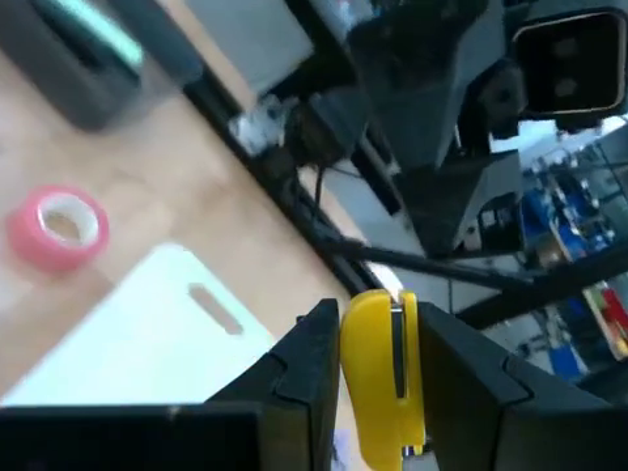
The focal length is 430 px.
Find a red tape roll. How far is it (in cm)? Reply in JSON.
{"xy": [51, 249], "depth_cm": 29.9}
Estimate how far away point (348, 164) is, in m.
0.88
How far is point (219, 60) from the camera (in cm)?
64.8
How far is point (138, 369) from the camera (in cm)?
32.7
